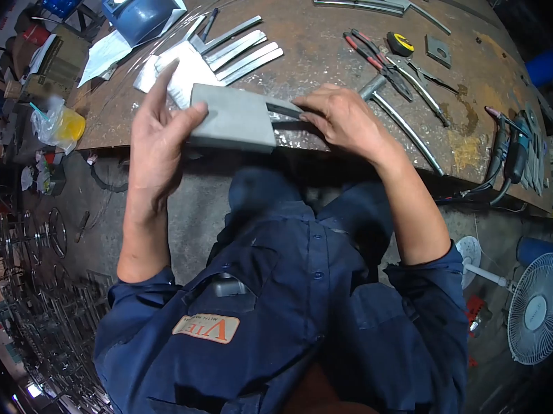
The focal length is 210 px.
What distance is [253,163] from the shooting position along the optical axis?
0.654 metres

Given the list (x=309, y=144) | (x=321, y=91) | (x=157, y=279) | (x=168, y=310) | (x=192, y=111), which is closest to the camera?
(x=192, y=111)

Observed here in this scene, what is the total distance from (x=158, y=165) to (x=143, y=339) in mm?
189

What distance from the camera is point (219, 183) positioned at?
105.7 cm

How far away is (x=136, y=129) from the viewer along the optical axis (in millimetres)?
170

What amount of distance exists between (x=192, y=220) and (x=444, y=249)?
3.634ft

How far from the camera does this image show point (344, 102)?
22.4cm

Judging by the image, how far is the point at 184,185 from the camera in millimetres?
1081

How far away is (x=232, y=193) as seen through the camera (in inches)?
24.64

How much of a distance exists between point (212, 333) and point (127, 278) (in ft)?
0.599

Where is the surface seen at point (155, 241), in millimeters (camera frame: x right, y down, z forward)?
(-163, 47, 251)

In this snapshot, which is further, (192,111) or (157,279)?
(157,279)

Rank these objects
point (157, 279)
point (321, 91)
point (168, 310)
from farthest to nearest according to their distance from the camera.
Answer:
point (157, 279) → point (321, 91) → point (168, 310)

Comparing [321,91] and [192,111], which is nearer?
[192,111]

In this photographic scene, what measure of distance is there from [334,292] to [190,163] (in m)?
1.034

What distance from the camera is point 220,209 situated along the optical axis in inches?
41.87

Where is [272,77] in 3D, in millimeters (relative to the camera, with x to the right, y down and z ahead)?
(-5, -253, 360)

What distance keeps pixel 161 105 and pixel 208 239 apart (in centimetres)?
97.3

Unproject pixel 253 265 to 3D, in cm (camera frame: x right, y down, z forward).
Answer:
(-3.1, 8.0, 28.2)

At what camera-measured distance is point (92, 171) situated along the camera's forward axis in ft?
3.767

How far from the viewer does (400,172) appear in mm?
241

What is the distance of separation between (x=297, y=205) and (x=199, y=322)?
0.425 m

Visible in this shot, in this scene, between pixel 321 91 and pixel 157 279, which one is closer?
pixel 321 91
